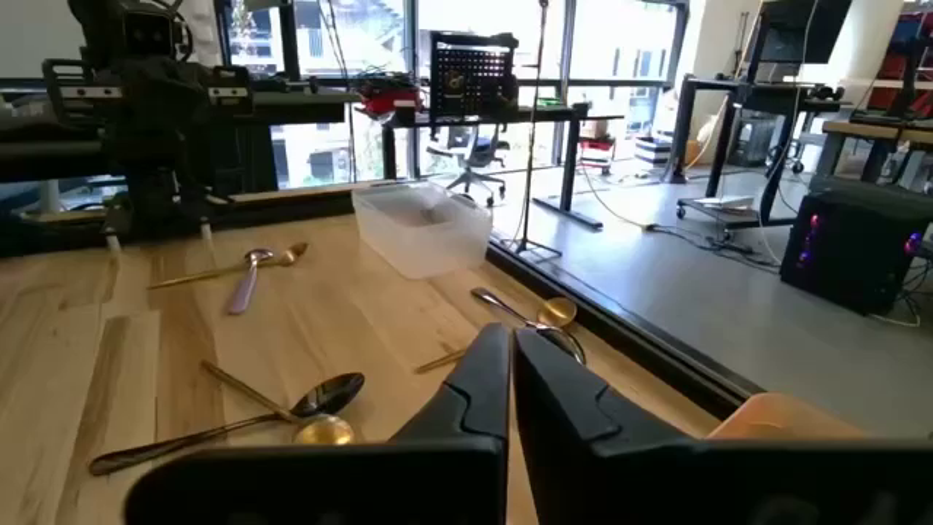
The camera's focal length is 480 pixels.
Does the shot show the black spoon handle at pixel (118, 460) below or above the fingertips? The black spoon handle at pixel (118, 460) appears below the fingertips in the shot.
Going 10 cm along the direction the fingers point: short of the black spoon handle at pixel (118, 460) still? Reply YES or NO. YES
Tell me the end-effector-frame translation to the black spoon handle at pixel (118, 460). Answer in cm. Go 23.8 cm left, 16.5 cm down and 13.8 cm forward.
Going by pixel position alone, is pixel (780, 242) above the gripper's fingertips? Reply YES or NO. YES.
